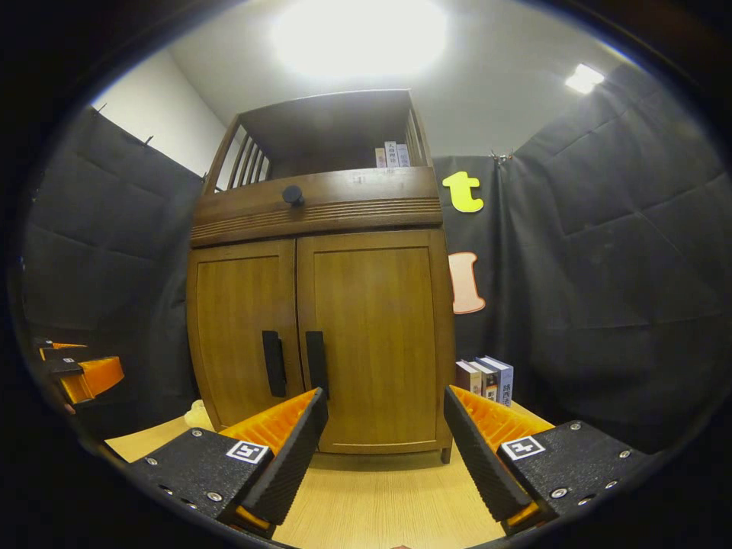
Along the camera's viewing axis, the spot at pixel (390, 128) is 26.8in out.
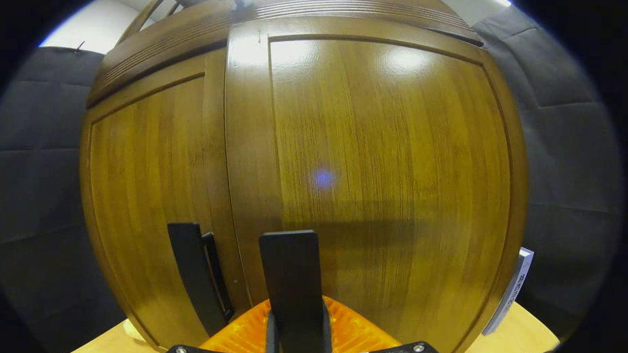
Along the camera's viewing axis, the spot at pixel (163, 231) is 5.6in out.
